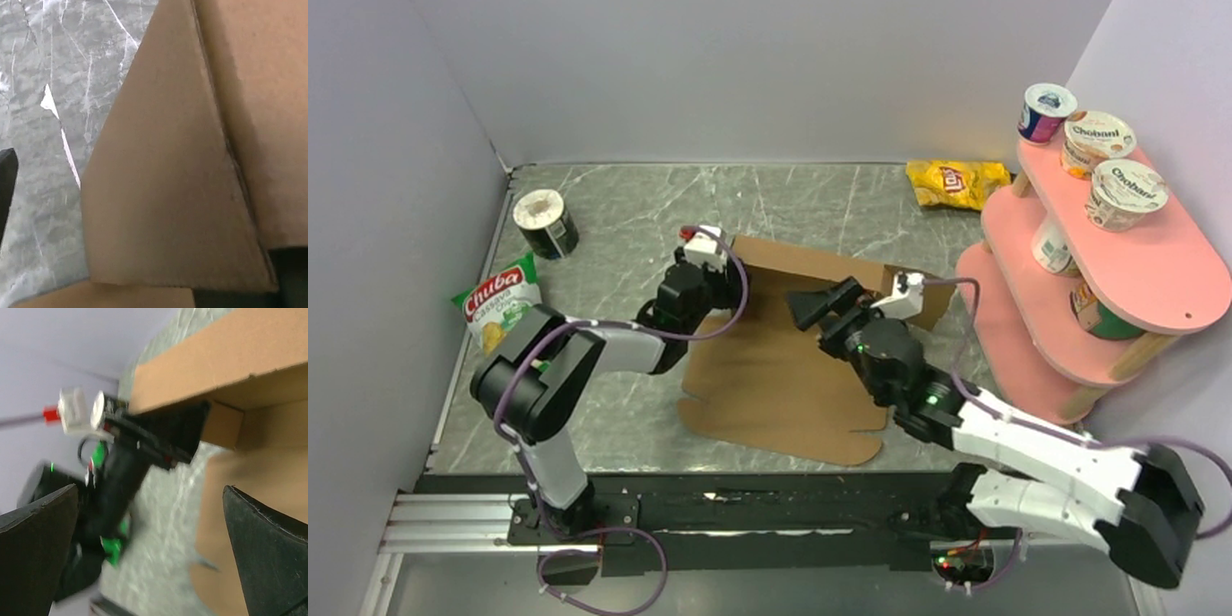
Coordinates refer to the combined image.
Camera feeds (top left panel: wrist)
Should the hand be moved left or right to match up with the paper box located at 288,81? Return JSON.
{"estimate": "right"}
